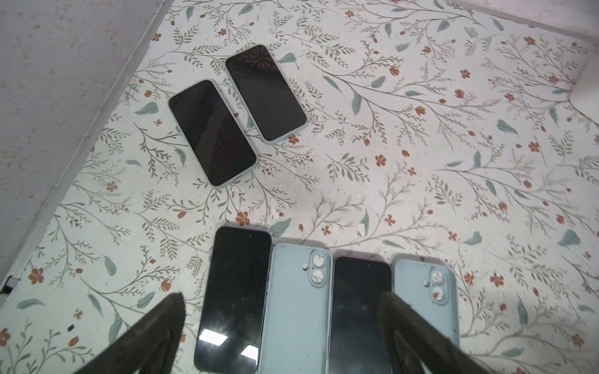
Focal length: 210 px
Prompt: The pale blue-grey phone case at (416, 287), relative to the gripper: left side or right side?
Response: Right.

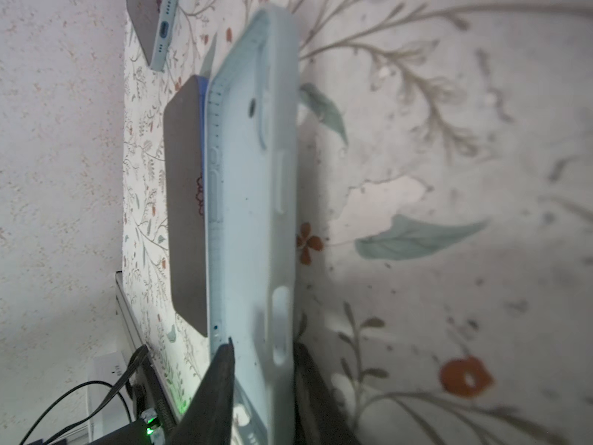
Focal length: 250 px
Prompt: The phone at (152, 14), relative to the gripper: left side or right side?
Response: Left.

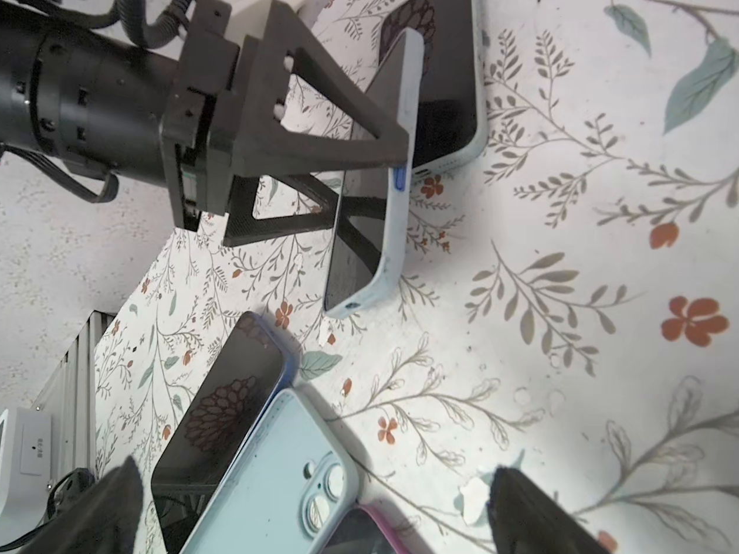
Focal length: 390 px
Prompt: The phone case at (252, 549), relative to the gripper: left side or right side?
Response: Left.

